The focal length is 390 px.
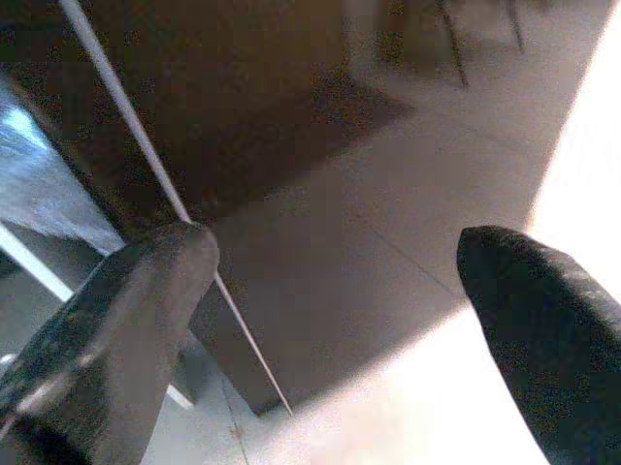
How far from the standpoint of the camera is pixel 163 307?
73 mm

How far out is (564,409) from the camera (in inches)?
2.58

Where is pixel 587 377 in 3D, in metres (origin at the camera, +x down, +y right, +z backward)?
(0.023, 0.043, -0.061)

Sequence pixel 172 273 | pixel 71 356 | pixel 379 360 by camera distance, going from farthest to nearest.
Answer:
pixel 379 360 → pixel 172 273 → pixel 71 356

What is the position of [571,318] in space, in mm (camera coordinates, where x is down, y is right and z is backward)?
(15, 42, -63)

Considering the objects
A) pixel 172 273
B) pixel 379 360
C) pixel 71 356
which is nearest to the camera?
pixel 71 356

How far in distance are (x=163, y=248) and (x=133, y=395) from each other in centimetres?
2.7

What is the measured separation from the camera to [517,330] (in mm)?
77

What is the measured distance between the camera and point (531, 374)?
0.073 metres

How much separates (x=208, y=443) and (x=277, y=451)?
144 millimetres

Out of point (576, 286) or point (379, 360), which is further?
point (379, 360)

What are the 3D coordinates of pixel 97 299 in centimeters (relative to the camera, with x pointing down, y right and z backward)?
(1.1, -3.4, -6.2)

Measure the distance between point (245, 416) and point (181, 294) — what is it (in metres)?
0.732

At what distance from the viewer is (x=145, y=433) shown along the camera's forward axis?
6.8cm

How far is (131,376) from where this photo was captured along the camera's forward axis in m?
0.063

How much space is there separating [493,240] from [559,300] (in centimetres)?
2.2

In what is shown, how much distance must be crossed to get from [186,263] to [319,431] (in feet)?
2.306

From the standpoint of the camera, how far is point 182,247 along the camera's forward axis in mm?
83

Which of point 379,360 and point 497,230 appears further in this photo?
point 379,360

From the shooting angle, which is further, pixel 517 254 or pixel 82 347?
pixel 517 254

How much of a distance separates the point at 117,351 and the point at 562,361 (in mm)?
71

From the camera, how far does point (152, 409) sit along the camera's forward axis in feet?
0.232

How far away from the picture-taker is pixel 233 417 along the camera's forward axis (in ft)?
2.411
